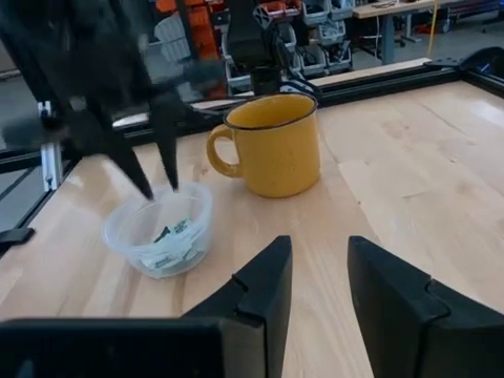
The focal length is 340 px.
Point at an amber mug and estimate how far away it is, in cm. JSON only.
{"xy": [275, 145], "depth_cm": 36.3}
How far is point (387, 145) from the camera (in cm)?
47.3
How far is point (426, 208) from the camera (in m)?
0.350
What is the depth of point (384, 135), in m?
0.496
